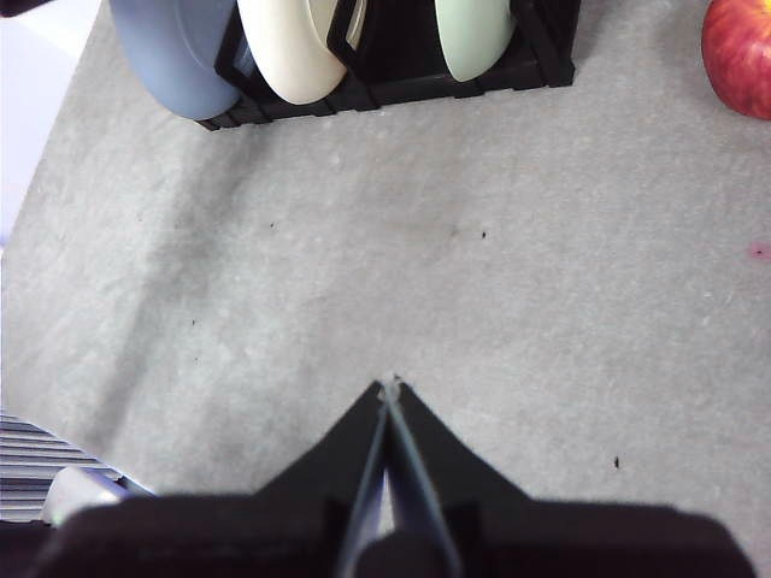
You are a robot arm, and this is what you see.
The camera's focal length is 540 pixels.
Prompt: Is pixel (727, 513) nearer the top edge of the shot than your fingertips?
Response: no

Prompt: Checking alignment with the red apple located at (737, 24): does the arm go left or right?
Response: right

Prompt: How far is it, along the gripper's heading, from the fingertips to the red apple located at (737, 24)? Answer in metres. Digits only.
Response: 0.187

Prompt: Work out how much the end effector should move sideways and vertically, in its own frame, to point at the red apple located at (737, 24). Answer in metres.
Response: 0.166 to the right / 0.096 up

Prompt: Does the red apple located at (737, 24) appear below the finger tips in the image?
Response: no

